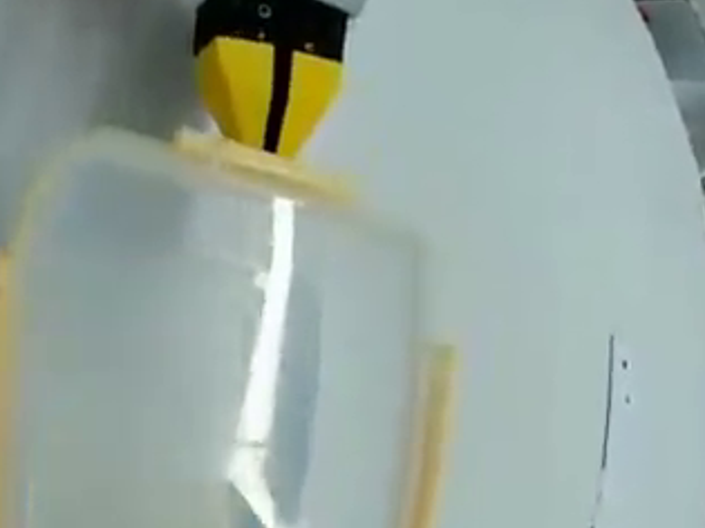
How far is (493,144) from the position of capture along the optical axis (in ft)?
1.093

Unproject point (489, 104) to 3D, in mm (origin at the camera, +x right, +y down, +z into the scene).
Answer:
(110, -126, 345)

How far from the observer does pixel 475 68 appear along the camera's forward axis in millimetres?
350

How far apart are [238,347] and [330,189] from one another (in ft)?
0.282

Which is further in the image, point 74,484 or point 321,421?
point 321,421

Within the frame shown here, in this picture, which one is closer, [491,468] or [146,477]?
[146,477]

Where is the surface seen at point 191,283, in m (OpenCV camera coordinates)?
(-0.066, 0.007, 0.187)

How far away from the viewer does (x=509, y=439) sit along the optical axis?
27.9 cm

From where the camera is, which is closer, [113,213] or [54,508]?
[54,508]

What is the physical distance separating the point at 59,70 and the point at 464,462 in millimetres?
295

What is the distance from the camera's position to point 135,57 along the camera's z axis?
19.6 centimetres

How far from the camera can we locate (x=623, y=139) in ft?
1.734

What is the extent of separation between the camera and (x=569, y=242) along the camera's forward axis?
1.206ft

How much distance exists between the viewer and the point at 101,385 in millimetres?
157

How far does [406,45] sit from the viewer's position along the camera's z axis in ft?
1.007

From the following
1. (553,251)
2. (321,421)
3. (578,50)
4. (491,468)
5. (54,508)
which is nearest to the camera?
(54,508)

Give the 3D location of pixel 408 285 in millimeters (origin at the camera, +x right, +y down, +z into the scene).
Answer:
(30, 11, 253)

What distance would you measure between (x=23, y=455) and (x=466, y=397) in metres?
0.229

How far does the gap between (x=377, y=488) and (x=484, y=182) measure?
0.208 meters

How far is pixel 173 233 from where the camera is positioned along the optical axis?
0.188 metres

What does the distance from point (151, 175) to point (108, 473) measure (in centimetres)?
12.6

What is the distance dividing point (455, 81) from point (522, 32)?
18.4 centimetres

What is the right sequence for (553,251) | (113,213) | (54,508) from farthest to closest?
(553,251) → (113,213) → (54,508)
